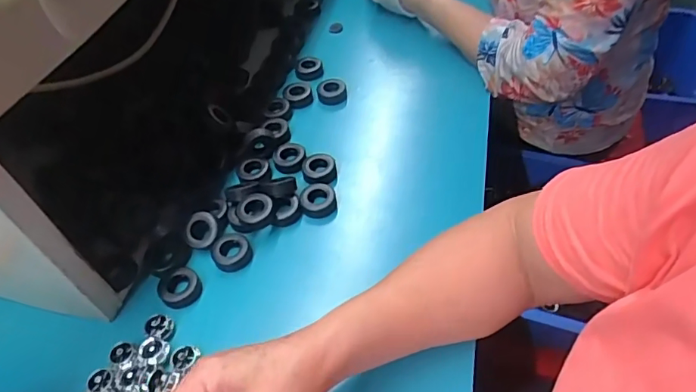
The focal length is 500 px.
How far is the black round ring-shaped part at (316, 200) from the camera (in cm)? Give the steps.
Endpoints: (299, 200), (336, 200)
Physical span: about 3.8 cm
Span in pixels = 336 - 299 = 37 px
Depth = focal length * physical span / span in pixels = 500 * 3.8 / 37 = 51.4 cm
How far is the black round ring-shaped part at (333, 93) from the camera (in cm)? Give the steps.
Endpoints: (317, 91), (347, 91)
Physical span: about 3.9 cm
Span in pixels = 347 - 317 = 30 px
Depth = focal length * physical span / span in pixels = 500 * 3.9 / 30 = 65.0 cm
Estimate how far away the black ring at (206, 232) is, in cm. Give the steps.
Endpoints: (202, 211), (202, 249)
Physical span: about 3.8 cm
Span in pixels = 249 - 211 = 38 px
Depth = focal length * physical span / span in pixels = 500 * 3.8 / 38 = 50.0 cm
